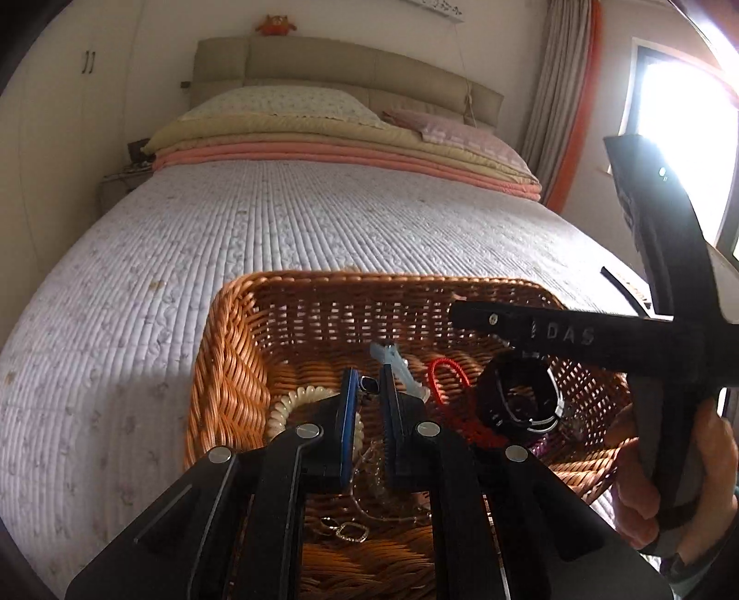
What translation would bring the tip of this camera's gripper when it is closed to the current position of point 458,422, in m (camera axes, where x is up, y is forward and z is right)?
(-0.037, 0.027, 0.055)

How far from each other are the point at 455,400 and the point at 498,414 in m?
0.035

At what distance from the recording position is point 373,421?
0.152 m

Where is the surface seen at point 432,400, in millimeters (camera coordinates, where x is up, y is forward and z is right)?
(-62, 175, 41)

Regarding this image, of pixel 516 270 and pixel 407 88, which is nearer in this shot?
pixel 516 270

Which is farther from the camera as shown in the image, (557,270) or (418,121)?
(418,121)

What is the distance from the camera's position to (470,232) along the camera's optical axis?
20.84 inches

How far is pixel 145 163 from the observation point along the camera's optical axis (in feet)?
3.134

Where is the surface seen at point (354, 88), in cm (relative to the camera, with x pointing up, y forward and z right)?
(113.2, 116.9, -8.0)

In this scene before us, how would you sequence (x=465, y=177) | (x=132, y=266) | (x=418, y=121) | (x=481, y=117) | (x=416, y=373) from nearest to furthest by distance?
(x=416, y=373), (x=132, y=266), (x=418, y=121), (x=465, y=177), (x=481, y=117)

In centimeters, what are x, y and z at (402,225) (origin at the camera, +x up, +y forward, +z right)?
(14.0, 47.9, 5.7)

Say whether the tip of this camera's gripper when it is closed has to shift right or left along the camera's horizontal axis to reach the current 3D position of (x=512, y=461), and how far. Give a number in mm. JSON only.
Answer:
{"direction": "right", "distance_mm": 39}

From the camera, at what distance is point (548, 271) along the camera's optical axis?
46.6cm

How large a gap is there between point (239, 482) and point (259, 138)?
0.960 meters

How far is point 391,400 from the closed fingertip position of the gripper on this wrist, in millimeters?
37

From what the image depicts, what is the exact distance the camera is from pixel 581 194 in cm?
146.9

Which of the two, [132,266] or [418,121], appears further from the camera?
[418,121]

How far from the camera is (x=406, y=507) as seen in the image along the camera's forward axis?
4.46 inches

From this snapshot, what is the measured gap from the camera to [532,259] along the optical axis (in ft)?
1.625

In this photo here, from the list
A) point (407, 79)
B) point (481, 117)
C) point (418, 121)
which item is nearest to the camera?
point (418, 121)

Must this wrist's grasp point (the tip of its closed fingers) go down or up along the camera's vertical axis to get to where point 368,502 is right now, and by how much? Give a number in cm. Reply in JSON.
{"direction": "down", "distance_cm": 6.5}

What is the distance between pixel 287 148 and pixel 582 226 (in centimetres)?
188.1

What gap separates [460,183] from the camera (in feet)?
3.432

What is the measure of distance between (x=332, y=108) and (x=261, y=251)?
80.2 centimetres

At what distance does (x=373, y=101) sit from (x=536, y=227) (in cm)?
109.5

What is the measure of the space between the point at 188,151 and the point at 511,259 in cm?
95.1

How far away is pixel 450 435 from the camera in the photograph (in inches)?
2.89
